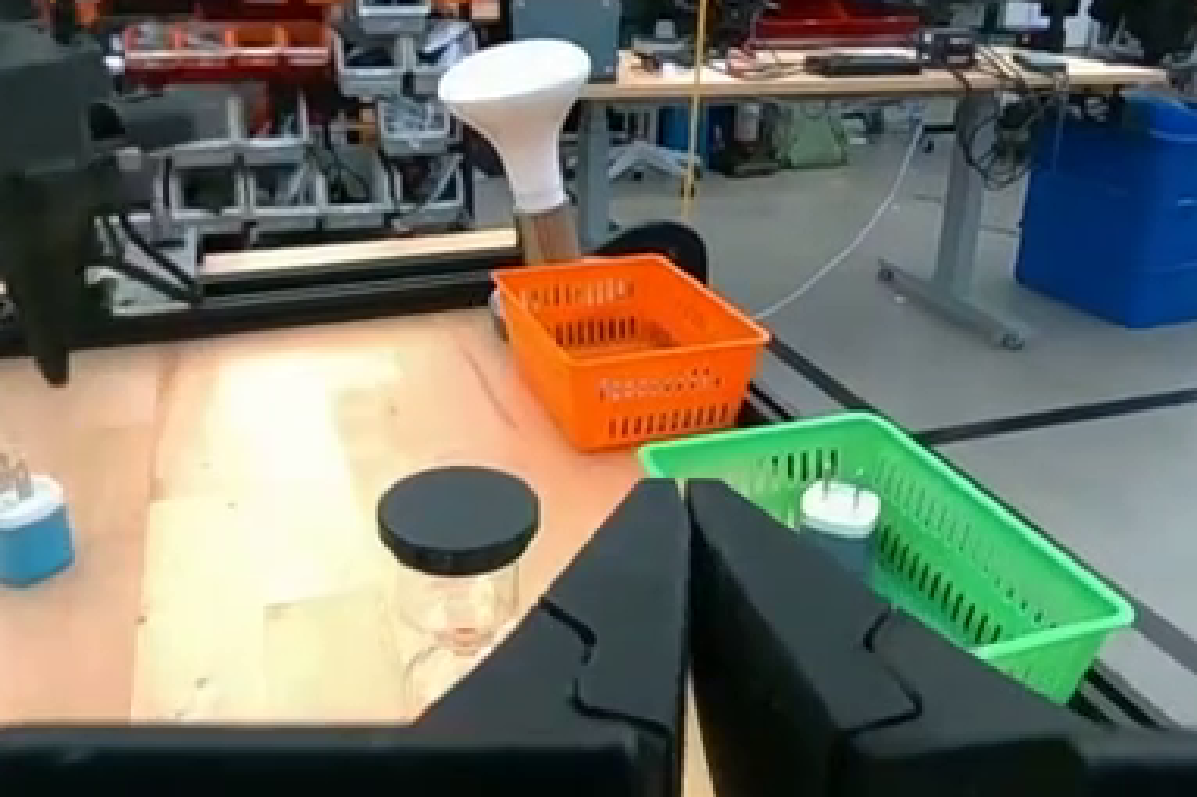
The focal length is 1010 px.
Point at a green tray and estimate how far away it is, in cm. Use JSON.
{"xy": [948, 545], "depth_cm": 39.9}
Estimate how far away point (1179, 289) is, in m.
3.252
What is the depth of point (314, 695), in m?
0.370
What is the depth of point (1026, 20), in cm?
386.0
